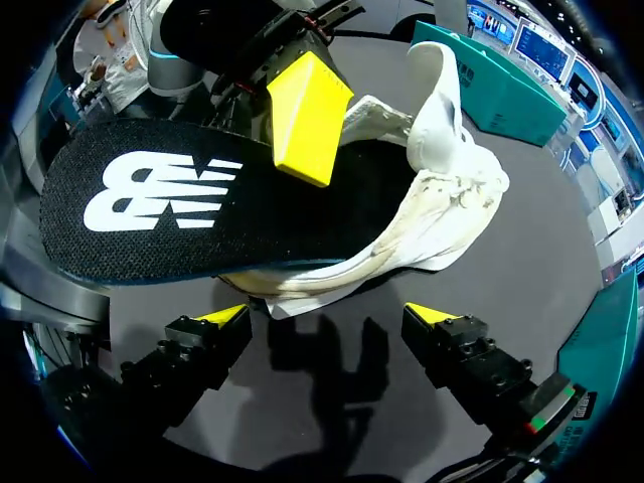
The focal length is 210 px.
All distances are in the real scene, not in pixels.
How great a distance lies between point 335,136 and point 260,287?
8.7cm

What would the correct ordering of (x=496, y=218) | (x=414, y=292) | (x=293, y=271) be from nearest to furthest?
(x=293, y=271) → (x=414, y=292) → (x=496, y=218)

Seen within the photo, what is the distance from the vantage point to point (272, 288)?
0.114m

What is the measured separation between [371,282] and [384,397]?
0.110 meters

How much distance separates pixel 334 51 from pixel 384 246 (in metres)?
0.612

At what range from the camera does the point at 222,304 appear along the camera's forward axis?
17.5 centimetres

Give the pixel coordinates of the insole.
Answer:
(191, 206)

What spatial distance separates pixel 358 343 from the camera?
16.2 cm

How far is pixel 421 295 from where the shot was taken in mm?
178

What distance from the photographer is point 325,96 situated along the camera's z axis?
7.2cm

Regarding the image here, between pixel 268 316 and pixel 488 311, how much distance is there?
223 mm

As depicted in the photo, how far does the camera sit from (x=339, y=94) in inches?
3.06

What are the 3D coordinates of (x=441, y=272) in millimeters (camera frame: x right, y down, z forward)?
(114, 40, 187)

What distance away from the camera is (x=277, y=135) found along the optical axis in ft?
0.216

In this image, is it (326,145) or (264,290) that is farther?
(264,290)

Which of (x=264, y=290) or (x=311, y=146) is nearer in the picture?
(x=311, y=146)

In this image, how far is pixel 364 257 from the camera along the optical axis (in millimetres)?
108

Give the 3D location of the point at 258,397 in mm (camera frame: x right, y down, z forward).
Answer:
(-60, 146, 138)
